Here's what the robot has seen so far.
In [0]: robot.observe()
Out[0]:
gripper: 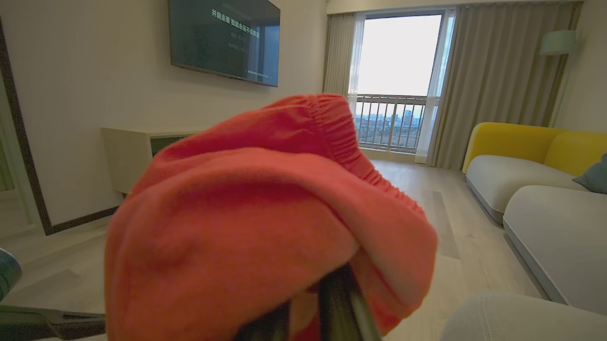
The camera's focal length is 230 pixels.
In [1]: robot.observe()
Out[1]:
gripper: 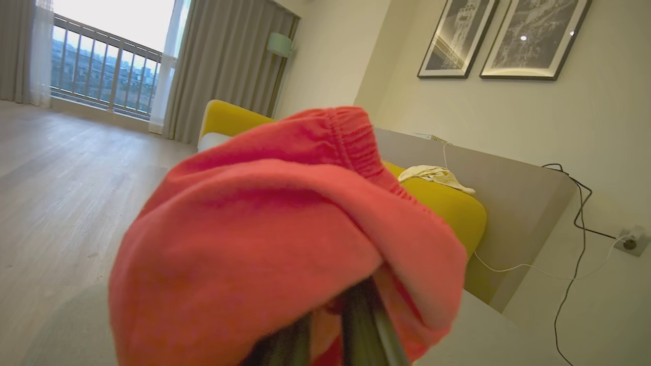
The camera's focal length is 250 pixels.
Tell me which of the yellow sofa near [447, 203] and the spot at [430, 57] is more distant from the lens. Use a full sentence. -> For the yellow sofa near [447, 203] versus the spot at [430, 57], the deeper object is the spot at [430, 57].
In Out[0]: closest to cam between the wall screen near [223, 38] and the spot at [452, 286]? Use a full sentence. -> Between the wall screen near [223, 38] and the spot at [452, 286], the one more in the foreground is the spot at [452, 286].
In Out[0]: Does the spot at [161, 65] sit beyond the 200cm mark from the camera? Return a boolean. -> false
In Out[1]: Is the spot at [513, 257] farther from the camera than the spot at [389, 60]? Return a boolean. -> false
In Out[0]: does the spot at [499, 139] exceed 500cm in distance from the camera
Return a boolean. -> false
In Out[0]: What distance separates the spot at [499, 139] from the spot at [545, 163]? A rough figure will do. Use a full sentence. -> Between the spot at [499, 139] and the spot at [545, 163], the distance is 42cm.
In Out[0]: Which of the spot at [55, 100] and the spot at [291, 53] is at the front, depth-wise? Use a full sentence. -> The nearer to the camera, of the spot at [55, 100] and the spot at [291, 53], is the spot at [55, 100].
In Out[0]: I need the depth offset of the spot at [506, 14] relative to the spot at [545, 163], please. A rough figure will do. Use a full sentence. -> Behind the spot at [545, 163], at a greater camera distance, sits the spot at [506, 14], by 63cm.
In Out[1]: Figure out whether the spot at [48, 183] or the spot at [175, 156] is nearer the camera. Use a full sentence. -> Out of the spot at [175, 156] and the spot at [48, 183], closest to the camera is the spot at [48, 183].
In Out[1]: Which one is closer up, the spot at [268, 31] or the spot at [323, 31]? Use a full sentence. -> Of the spot at [268, 31] and the spot at [323, 31], the camera is closer to the spot at [323, 31].
